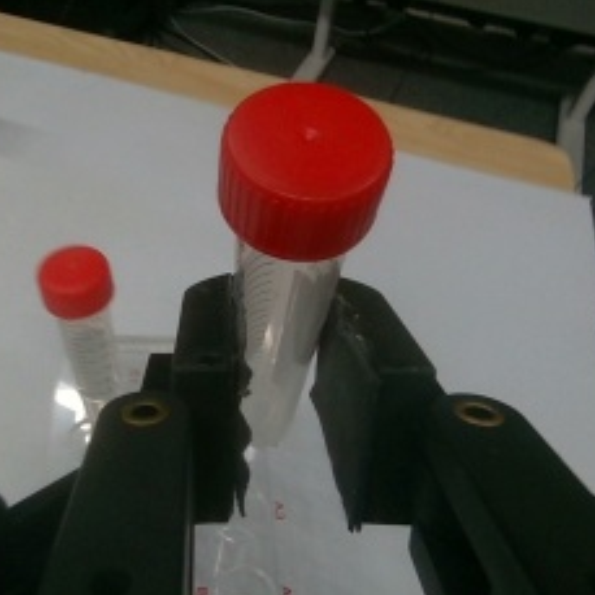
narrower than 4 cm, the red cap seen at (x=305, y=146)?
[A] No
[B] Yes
[B] Yes
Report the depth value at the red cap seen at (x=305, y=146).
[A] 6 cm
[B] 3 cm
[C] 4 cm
[A] 6 cm
